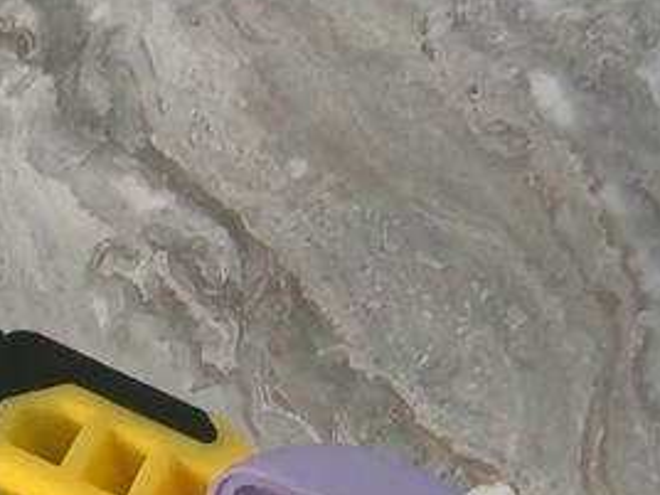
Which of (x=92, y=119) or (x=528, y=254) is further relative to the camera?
(x=92, y=119)

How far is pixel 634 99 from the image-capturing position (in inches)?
16.89

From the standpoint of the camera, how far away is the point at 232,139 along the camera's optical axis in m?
0.48

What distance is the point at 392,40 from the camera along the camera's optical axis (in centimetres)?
48.0

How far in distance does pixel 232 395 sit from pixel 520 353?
0.12m

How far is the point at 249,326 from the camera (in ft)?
1.41

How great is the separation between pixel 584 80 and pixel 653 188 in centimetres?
6.1

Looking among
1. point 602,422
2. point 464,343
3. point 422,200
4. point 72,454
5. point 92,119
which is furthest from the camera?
point 92,119

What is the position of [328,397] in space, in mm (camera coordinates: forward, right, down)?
(403, -1, 62)

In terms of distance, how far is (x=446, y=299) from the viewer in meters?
0.41

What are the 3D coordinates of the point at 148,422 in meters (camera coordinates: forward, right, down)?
(0.149, -0.029, 0.028)

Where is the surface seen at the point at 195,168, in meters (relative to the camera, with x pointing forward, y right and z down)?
(0.478, -0.067, -0.039)

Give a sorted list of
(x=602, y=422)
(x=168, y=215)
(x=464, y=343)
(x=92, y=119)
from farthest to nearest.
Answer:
(x=92, y=119), (x=168, y=215), (x=464, y=343), (x=602, y=422)

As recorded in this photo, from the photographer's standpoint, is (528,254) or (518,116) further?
(518,116)

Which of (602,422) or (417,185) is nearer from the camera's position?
(602,422)

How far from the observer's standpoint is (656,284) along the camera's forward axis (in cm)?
38.9

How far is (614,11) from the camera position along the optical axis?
17.82 inches

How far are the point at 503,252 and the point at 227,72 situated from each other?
0.581 ft

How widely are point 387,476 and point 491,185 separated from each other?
0.31 meters

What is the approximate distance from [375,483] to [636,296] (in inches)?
11.15

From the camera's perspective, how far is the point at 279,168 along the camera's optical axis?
46.4cm

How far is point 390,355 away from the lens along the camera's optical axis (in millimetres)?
404

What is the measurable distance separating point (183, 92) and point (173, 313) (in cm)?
12.8
